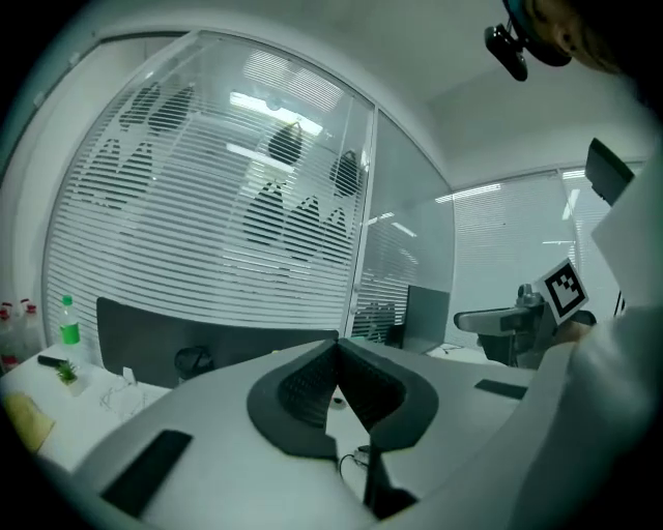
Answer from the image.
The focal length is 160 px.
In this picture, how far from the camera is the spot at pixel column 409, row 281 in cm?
90.5 cm
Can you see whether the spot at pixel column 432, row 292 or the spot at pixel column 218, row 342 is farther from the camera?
the spot at pixel column 432, row 292
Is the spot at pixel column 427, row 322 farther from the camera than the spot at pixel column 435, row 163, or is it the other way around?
the spot at pixel column 435, row 163
